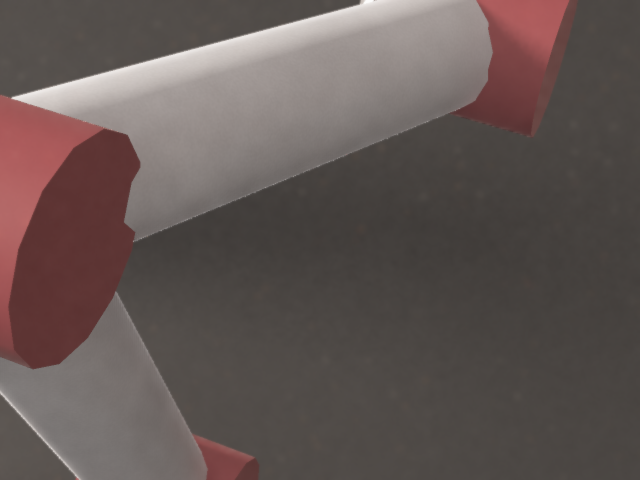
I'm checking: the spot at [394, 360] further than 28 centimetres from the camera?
Yes.

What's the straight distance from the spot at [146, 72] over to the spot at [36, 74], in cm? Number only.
48.4

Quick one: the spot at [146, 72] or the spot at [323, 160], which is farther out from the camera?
spot at [323, 160]

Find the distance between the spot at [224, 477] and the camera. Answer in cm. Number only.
42.0

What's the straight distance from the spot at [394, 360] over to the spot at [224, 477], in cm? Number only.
18.9

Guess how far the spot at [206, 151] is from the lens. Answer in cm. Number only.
26.3

